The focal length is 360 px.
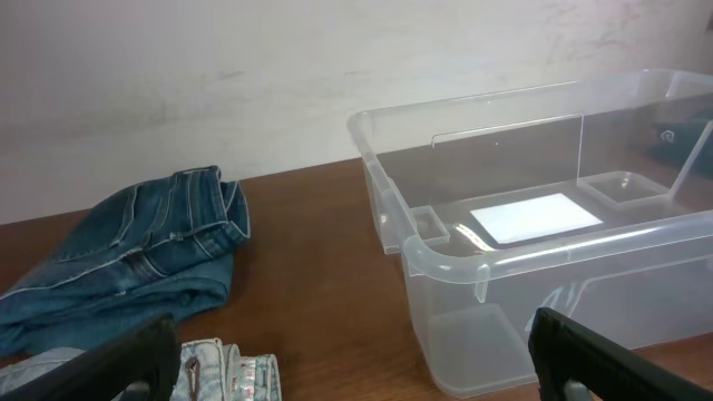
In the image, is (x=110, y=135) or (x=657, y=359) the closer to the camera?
(x=657, y=359)

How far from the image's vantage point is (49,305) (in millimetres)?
317

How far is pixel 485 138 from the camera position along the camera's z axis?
1.412ft

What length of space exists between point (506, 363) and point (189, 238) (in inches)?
11.73

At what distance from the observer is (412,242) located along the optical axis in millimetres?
191

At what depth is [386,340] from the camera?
0.986 ft

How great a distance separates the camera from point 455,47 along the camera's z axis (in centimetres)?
58.9

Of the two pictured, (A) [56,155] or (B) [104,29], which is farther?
(A) [56,155]

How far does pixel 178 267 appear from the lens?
34.1cm

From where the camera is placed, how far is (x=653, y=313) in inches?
9.30

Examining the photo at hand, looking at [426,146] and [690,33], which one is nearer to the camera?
[426,146]

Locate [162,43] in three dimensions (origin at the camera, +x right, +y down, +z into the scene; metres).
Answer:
(-0.272, -0.219, 0.499)

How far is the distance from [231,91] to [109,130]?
18.9cm

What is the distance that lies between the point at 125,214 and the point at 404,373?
1.219 feet

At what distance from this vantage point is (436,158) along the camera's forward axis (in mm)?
432

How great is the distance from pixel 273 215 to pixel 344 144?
0.640 feet

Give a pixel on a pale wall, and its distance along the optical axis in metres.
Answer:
(279, 77), 0.550 metres

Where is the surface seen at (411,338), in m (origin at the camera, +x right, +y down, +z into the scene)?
(0.045, 0.113, 0.299)
